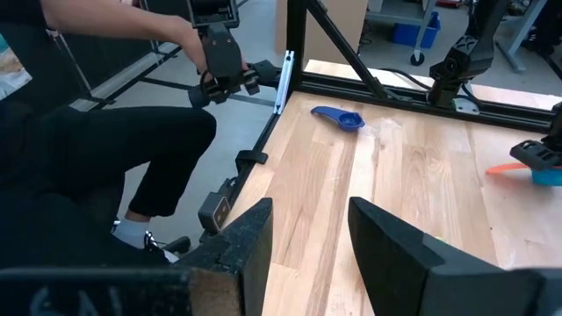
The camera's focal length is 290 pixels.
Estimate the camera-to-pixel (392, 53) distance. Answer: 2.75 m
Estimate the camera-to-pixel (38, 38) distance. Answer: 1.80 m
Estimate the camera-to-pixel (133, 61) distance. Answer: 2.66 m
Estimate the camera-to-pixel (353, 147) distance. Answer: 0.60 m
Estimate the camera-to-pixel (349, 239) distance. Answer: 0.45 m
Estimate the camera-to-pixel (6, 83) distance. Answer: 1.65 m
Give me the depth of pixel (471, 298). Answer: 0.05 m
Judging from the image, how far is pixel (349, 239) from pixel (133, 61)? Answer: 2.88 m
